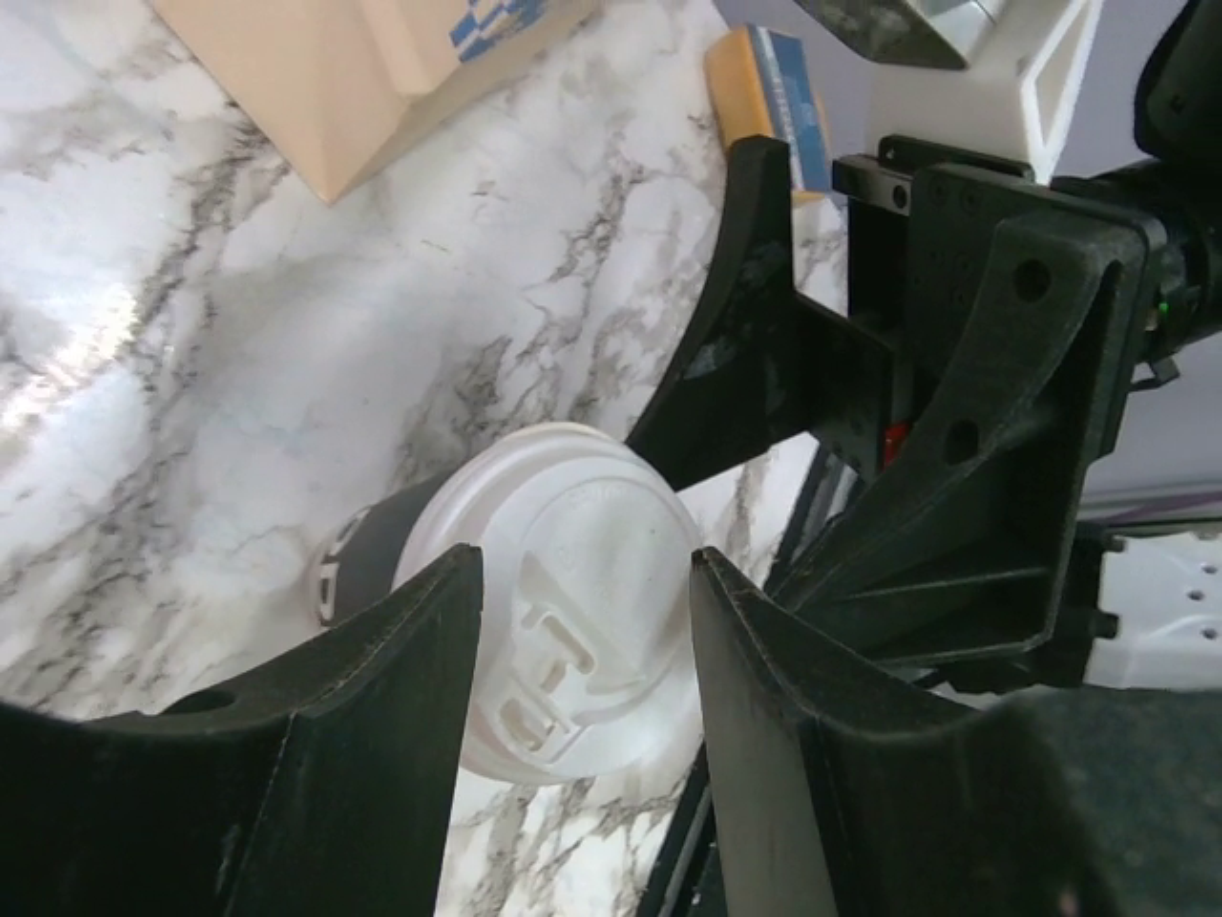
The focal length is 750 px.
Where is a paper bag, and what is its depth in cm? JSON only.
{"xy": [346, 81], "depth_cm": 23.8}
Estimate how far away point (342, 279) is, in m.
0.282
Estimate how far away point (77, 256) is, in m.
0.225
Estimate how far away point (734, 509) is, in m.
0.423
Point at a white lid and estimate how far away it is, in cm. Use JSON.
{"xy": [583, 688], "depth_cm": 17.9}
